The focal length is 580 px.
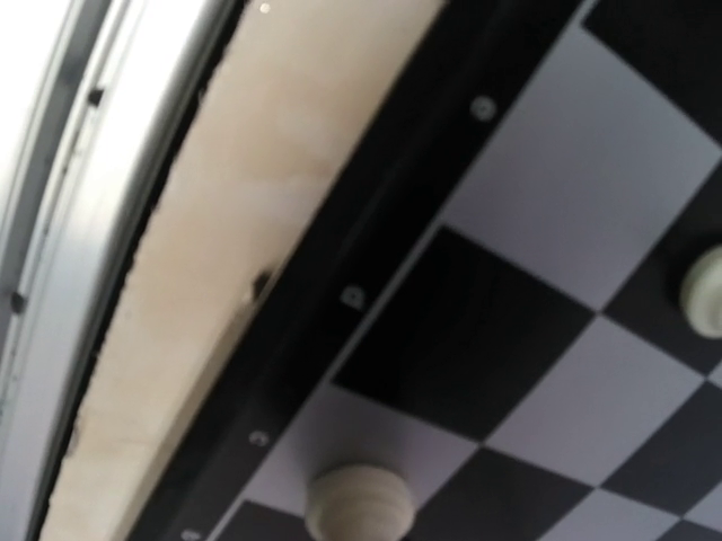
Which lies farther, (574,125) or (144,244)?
(144,244)

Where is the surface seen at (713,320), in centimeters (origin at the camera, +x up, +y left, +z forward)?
(-0.8, -5.8, 8.4)

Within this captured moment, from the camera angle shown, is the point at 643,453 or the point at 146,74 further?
the point at 643,453

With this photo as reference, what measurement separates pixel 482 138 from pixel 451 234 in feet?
0.046

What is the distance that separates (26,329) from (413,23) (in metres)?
0.087

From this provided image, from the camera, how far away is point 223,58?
3.17 inches

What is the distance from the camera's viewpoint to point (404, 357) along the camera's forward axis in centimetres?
8.9

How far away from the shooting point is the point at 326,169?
90mm

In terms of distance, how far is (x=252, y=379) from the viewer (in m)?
0.089

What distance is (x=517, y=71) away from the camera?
69 mm

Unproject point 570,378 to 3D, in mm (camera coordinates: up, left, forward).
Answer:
(-18, -37, 94)

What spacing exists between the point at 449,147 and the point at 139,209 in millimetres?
53

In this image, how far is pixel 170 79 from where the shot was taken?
81 mm

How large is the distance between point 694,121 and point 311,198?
5.9 cm

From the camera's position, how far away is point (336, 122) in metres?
0.086

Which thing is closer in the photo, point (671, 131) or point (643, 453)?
point (671, 131)

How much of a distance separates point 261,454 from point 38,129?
65 mm

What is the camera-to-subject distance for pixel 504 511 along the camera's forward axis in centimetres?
10.9

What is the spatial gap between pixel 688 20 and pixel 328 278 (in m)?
0.061

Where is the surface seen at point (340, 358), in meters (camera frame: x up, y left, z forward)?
(-0.014, 0.002, 0.088)

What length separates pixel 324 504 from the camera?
0.316ft
